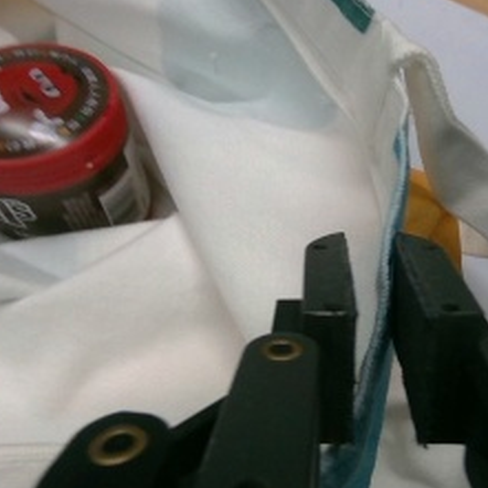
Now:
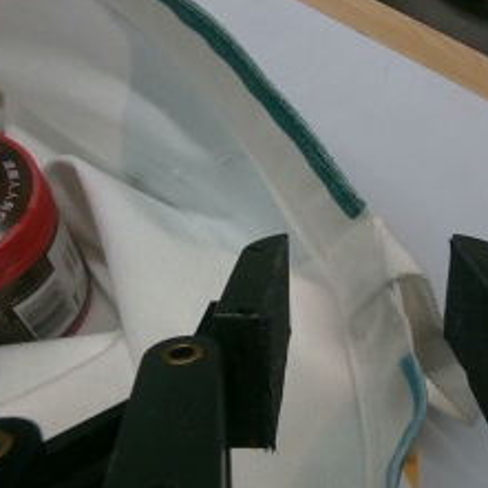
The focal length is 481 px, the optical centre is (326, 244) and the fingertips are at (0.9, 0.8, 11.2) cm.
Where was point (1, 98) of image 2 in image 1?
[49, 15]
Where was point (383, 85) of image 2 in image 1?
[398, 12]
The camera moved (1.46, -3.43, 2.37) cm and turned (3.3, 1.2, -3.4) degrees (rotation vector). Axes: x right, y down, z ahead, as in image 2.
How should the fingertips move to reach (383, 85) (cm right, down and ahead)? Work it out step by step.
Match in image 1: (398, 12)
Lens distortion: small
With the camera's turn undone = (398, 12) rotated by (-3.3, -1.2, 3.4) degrees = (398, 50)
Disparity in y = 50 − 85 = -35 px
Pixels from centre = 50 − 244 = -194 px
Depth = (focal length × move down − pixels from centre × move ahead) / disparity = (481 × (-3.43) − (-194) × 2.37) / (-35) = (-1649.83 − (-459.78)) / (-35) = -1190.05 / (-35) = 34.0 cm
Right of the camera = (x − centre x) × depth / focal length = (383 − 326) × 34.0 / 481 = 4.0 cm
Down from the camera = (y − centre y) × depth / focal length = (85 − 244) × 34.0 / 481 = -11.2 cm
Offset = (right, down, depth) − fingertips = (4.0, -11.2, 34.0) − (0.9, 0.8, 11.2) = (3.1, -12.0, 22.8) cm
Between the fingers? no
